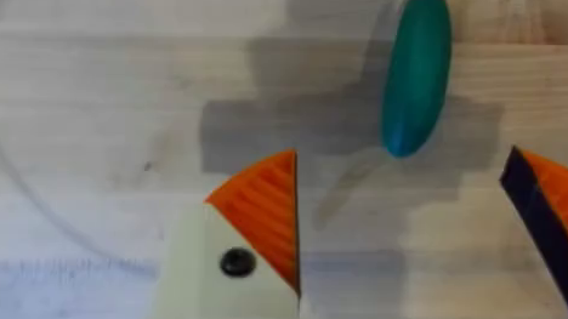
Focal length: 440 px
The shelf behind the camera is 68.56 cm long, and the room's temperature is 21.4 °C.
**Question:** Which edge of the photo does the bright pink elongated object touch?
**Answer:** The top edge, but it's teal, not pink.

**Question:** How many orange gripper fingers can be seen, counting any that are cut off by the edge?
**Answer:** There are two orange gripper fingers.

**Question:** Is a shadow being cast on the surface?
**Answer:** Yes, there is a shadow on the surface.

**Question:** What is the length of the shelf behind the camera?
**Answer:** 68.56 cm

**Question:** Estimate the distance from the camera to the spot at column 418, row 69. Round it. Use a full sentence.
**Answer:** The z-distance from the camera to the spot at column 418, row 69 is 9 inches.

